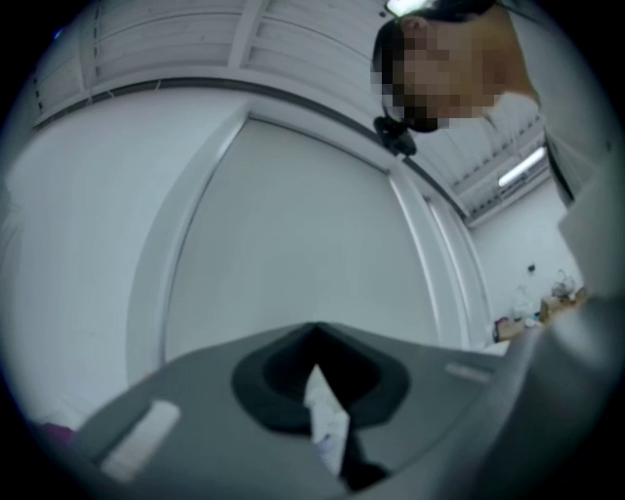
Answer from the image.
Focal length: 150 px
viewer distance to the pale wall panel at [292, 244] (m): 0.58
the surface at [209, 303] depth from viewpoint (m): 0.37
lens-to-surface at [391, 200] distance (m): 1.21
viewer distance to the surface at [215, 283] (m): 0.40
the surface at [315, 260] distance from viewpoint (m): 0.60
range to the surface at [431, 272] (m): 0.98
Distance (the surface at [315, 260], the pale wall panel at [292, 244]) (m): 0.11
the surface at [429, 188] camera distance (m): 1.71
